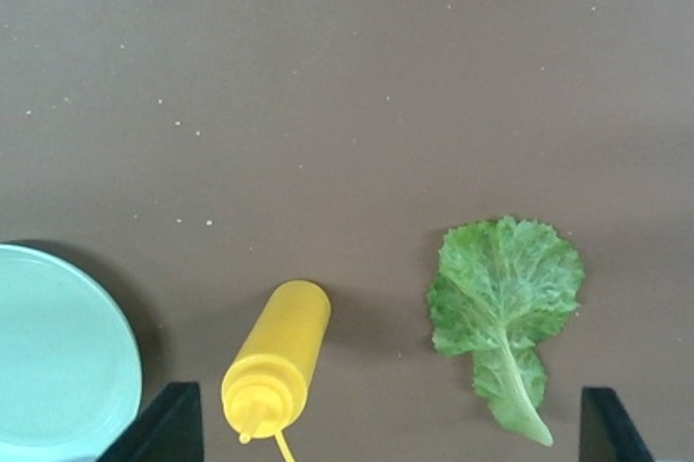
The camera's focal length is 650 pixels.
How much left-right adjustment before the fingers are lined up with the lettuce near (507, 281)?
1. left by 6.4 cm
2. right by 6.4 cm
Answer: 2. right by 6.4 cm
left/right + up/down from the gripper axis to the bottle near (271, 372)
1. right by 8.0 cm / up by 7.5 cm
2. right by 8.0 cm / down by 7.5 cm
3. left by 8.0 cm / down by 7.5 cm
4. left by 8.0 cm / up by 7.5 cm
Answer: 3. left by 8.0 cm / down by 7.5 cm
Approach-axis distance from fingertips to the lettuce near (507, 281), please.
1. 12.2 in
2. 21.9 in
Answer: 1. 12.2 in
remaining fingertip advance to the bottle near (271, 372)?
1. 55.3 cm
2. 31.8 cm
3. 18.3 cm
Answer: 3. 18.3 cm
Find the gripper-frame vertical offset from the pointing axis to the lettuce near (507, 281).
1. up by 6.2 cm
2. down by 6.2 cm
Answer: 2. down by 6.2 cm
